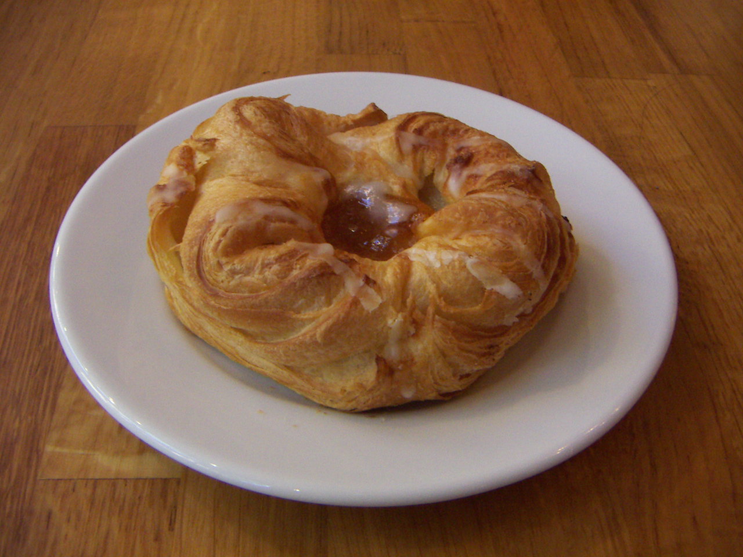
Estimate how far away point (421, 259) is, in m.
0.20
